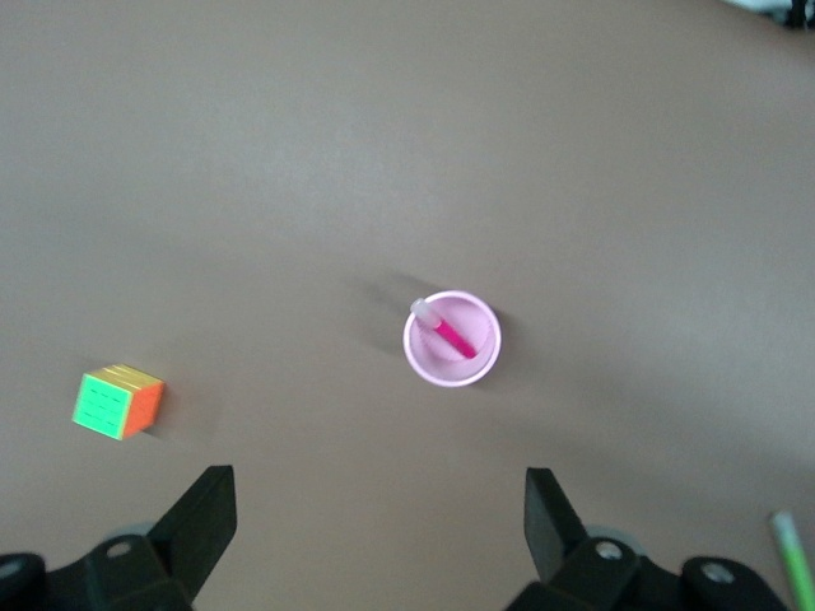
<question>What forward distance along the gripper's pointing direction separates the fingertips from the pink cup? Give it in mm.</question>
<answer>369</answer>
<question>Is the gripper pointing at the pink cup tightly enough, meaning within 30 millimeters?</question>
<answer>No.</answer>
